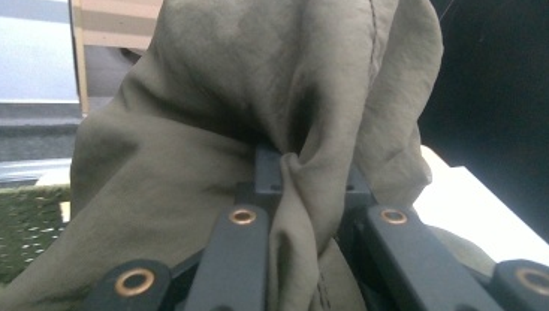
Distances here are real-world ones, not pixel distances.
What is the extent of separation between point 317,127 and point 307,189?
0.016m

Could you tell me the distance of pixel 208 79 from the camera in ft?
0.340

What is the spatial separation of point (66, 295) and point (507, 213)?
77.0 cm

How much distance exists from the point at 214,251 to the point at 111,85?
1.757 meters

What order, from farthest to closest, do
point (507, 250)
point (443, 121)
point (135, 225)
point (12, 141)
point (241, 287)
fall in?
1. point (443, 121)
2. point (12, 141)
3. point (507, 250)
4. point (135, 225)
5. point (241, 287)

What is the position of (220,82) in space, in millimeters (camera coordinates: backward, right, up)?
(-101, -17, 23)

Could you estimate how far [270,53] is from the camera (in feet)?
0.309

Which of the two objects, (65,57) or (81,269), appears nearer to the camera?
(81,269)

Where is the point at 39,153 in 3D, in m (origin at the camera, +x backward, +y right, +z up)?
(-1.168, -0.872, 0.008)

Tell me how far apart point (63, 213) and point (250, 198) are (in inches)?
10.58

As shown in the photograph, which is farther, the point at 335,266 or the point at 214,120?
the point at 214,120

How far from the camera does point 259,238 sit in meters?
0.065

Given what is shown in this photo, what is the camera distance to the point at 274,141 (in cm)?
9.8

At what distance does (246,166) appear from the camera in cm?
11.0

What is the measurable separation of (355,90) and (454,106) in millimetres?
1511

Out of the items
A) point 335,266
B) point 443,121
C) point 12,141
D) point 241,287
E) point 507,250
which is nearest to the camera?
point 241,287

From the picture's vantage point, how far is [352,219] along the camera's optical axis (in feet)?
0.270

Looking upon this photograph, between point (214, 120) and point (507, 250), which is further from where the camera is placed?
point (507, 250)

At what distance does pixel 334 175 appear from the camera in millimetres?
79

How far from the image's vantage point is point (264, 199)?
0.081 metres

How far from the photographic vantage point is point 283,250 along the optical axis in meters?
0.071

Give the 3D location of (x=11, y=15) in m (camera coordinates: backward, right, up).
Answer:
(-1.040, -0.885, 0.470)

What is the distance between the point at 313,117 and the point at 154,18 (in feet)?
4.521
